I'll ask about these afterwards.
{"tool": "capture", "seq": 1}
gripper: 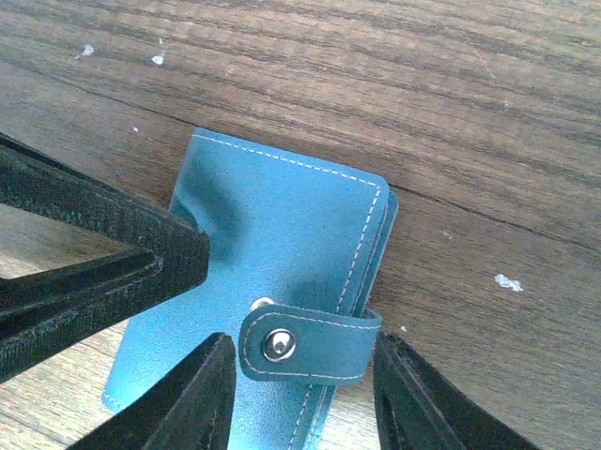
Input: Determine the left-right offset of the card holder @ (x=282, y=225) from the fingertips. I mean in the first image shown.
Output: About 0.7 centimetres left, I think.
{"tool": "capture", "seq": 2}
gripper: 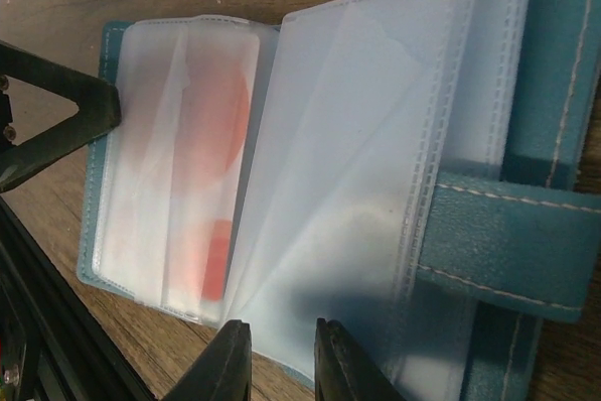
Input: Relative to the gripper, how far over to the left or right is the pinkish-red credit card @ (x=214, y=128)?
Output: 2.2 centimetres left or so.
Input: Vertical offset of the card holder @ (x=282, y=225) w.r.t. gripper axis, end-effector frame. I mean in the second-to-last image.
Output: Go 2.2 centimetres up.
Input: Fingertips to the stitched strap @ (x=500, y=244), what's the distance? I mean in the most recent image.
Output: About 5.4 centimetres straight-line.
